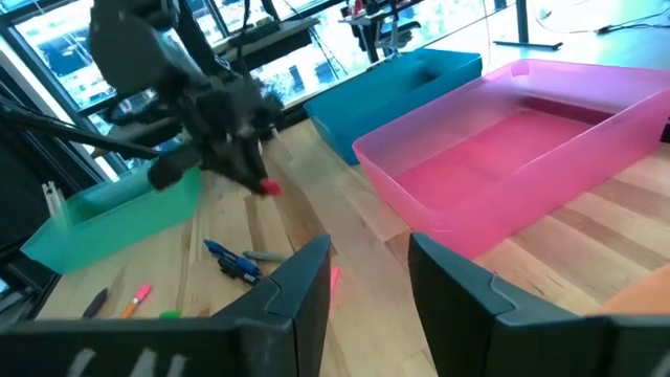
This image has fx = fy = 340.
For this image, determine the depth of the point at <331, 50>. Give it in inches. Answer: About 133.6 inches.
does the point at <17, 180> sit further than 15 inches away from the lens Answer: Yes.
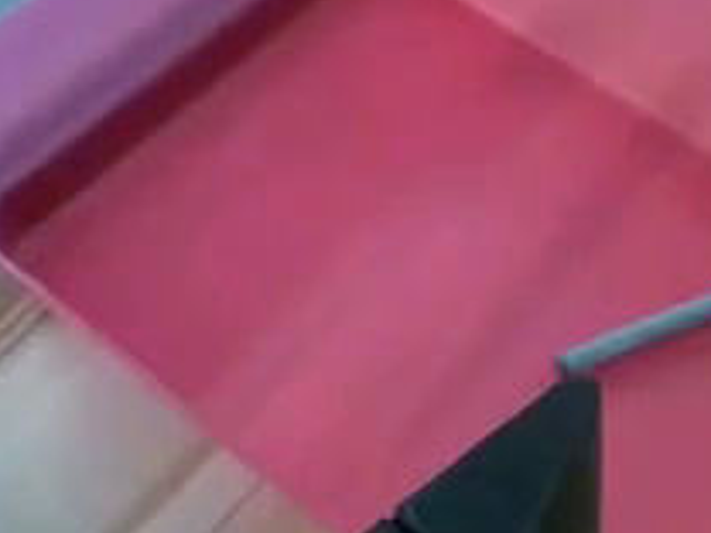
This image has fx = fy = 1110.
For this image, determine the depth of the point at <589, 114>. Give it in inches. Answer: About 14.4 inches.
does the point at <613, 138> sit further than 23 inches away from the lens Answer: No.
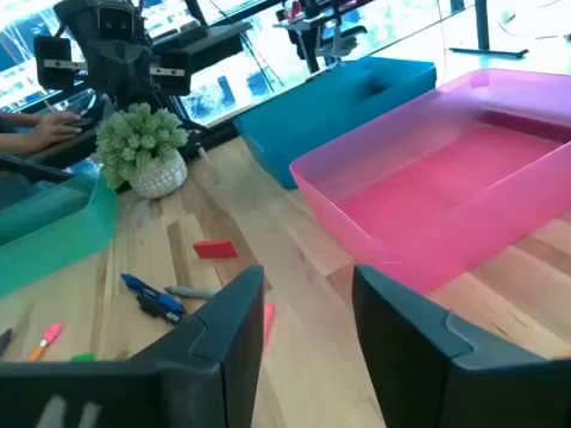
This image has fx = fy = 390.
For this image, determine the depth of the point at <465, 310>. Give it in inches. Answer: About 10.7 inches.
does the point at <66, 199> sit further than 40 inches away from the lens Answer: No.
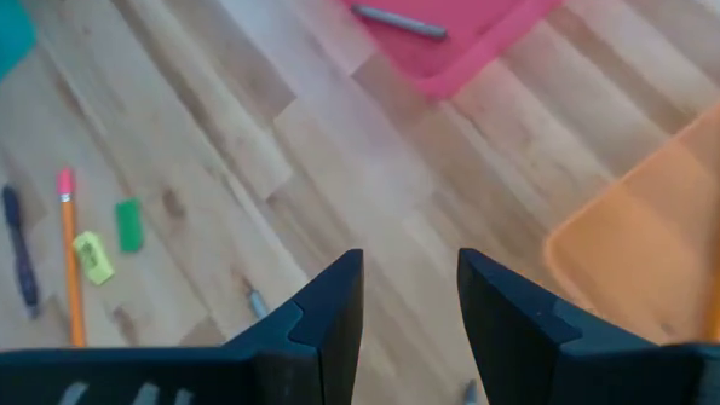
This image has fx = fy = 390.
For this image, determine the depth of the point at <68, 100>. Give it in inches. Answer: About 15.8 inches.
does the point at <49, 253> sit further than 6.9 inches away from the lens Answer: Yes.
